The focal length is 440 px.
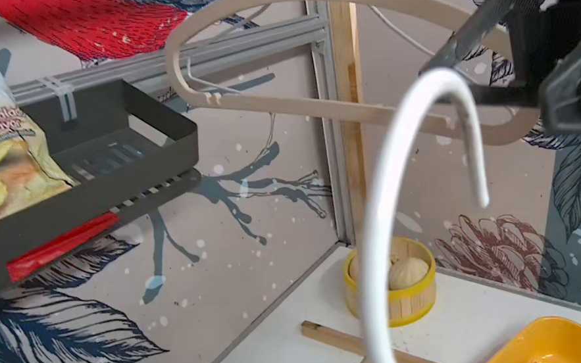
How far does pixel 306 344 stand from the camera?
716mm

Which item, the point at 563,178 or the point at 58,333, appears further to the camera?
the point at 563,178

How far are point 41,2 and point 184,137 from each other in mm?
193

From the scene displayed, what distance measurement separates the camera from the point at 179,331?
2.402 ft

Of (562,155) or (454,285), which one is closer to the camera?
(562,155)

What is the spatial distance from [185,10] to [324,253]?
1.690 feet

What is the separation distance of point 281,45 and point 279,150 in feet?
0.636

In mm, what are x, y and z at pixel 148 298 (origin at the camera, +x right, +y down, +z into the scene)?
(-192, 160, 694)

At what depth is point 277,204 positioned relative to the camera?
88.0 centimetres

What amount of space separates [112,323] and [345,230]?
0.498m

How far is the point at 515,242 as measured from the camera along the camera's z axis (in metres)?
0.753

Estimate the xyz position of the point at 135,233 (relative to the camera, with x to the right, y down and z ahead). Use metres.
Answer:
(-0.199, 0.070, 0.674)

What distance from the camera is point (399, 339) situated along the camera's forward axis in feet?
2.229

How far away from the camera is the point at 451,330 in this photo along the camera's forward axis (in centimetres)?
66.8

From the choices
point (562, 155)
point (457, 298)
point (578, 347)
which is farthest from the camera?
point (457, 298)

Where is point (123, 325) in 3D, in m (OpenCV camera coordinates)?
(-0.217, 0.187, 0.669)

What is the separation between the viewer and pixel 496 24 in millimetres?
201

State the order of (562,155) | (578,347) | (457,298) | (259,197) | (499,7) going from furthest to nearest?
(259,197) → (457,298) → (562,155) → (578,347) → (499,7)

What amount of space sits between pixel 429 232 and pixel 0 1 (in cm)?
69.9

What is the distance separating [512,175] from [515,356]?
0.299 m

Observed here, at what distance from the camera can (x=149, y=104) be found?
1.751ft

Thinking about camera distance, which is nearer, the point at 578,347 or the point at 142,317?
the point at 578,347

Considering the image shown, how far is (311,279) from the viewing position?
869 mm
